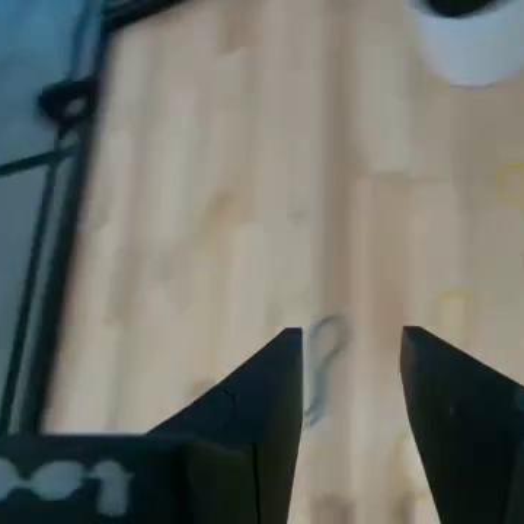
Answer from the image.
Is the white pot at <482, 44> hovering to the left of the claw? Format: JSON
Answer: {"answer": false}
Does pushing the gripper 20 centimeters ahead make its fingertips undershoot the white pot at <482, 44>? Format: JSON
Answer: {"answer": true}
